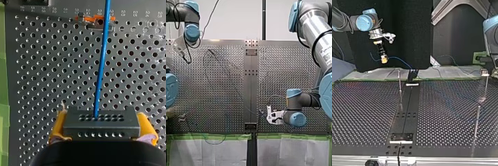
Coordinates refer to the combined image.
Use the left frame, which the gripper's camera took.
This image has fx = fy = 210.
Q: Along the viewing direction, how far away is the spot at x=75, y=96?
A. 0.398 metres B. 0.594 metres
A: A
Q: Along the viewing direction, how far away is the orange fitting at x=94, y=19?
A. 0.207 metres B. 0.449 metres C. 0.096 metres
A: A
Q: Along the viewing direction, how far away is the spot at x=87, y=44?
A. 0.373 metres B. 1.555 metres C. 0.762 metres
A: A
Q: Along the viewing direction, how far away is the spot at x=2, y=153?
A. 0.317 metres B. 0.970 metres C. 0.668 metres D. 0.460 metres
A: D
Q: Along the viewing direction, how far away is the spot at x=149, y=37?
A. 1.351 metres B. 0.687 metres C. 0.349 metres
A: C
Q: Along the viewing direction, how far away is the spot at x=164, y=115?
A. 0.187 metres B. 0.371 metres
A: B
